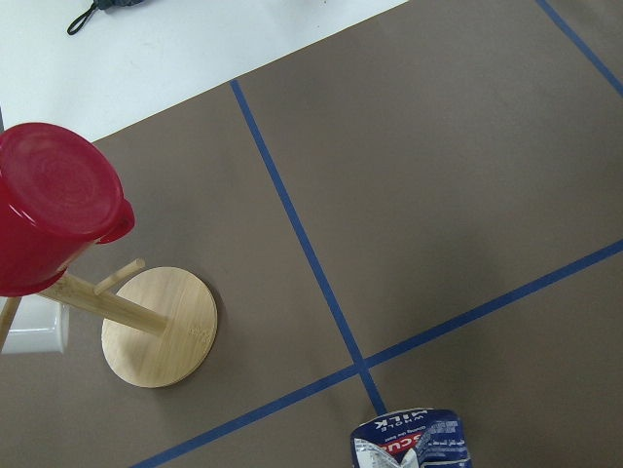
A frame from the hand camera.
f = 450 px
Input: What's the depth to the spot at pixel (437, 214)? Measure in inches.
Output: Maybe 19.2 in.
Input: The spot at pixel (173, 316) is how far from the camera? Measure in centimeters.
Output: Roughly 47.7 cm.
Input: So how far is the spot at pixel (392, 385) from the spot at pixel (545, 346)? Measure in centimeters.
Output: Close to 14.9 cm.
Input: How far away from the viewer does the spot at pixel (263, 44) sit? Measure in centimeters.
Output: Maybe 67.8 cm.
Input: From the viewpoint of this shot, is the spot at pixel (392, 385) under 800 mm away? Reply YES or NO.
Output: YES
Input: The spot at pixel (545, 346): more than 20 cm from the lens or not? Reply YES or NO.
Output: YES
